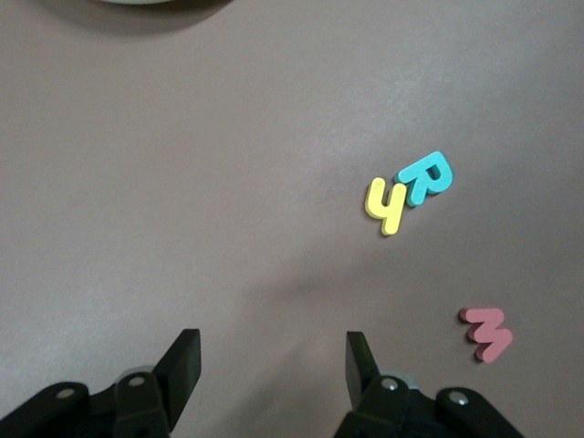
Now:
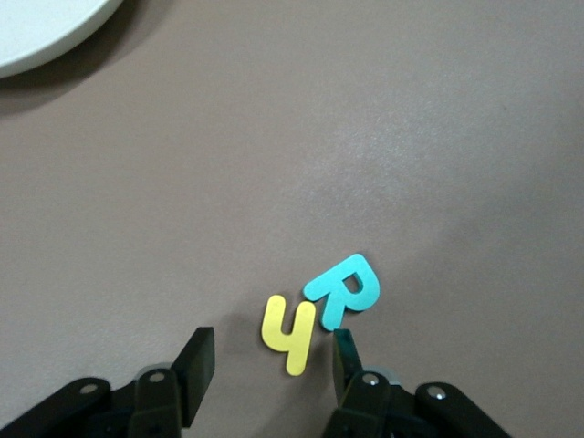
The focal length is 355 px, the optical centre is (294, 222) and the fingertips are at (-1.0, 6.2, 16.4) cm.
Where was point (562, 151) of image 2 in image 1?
out of view
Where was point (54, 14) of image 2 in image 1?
out of view
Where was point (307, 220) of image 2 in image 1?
[399, 126]
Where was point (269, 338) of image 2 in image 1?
[372, 207]
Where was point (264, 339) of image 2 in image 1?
[368, 208]
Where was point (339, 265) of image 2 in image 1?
[424, 158]
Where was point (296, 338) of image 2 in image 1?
[392, 208]
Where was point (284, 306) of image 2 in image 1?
[384, 185]
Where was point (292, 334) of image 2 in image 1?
[389, 205]
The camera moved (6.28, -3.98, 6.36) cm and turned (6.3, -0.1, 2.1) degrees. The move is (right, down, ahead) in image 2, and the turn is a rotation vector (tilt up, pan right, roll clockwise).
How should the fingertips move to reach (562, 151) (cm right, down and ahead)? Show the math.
Same point in image 1: out of view, so can't triangulate
Estimated depth ≈ 19.4 cm
Right of the camera ≈ 14.8 cm
Down from the camera ≈ -3.9 cm
Offset = (right, down, depth) - fingertips = (14.8, -3.9, 19.4) - (-1.0, 6.2, 16.4) = (15.8, -10.1, 3.0) cm
Would the fingertips close on that exact spot? no
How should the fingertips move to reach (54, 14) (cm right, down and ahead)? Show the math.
Same point in image 1: out of view, so can't triangulate
Estimated depth ≈ 19.3 cm
Right of the camera ≈ -13.2 cm
Down from the camera ≈ -11.5 cm
Offset = (right, down, depth) - fingertips = (-13.2, -11.5, 19.3) - (-1.0, 6.2, 16.4) = (-12.2, -17.7, 2.9) cm
Would the fingertips close on that exact spot? no
